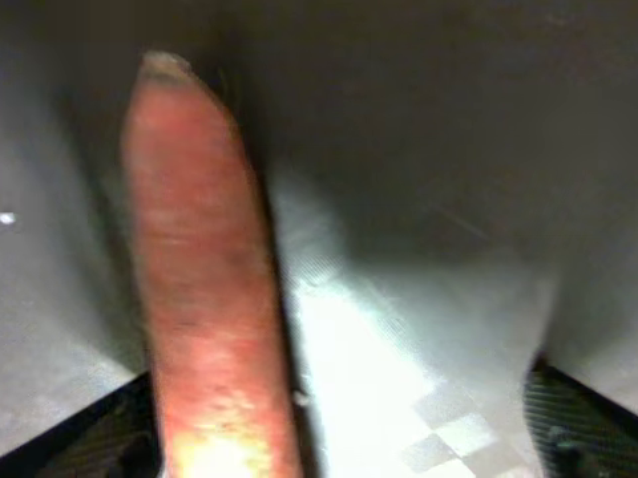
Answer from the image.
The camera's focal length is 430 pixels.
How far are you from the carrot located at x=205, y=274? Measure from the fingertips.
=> 0.048 meters.
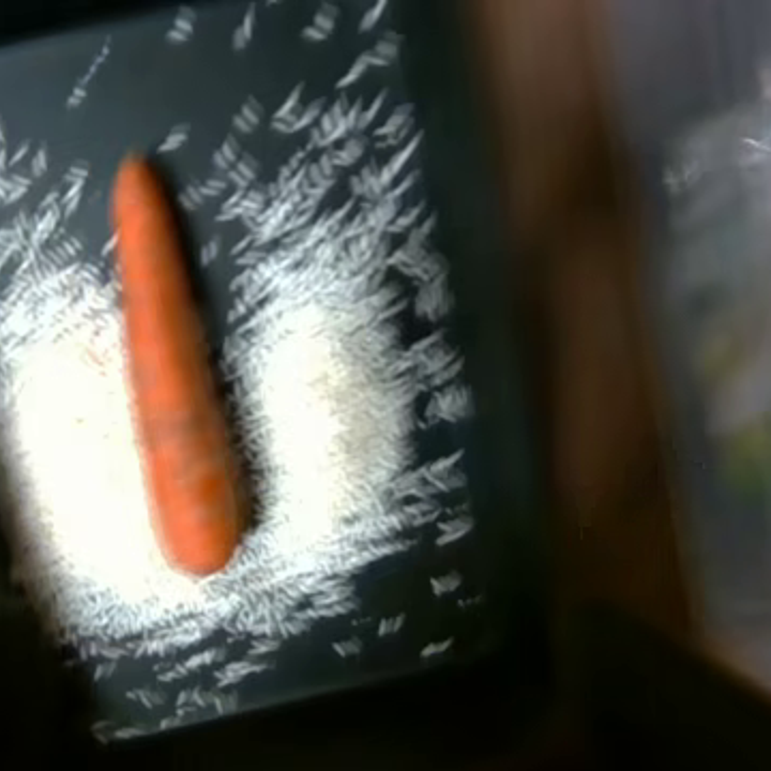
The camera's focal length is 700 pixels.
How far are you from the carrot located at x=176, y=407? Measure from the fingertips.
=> 0.137 meters.
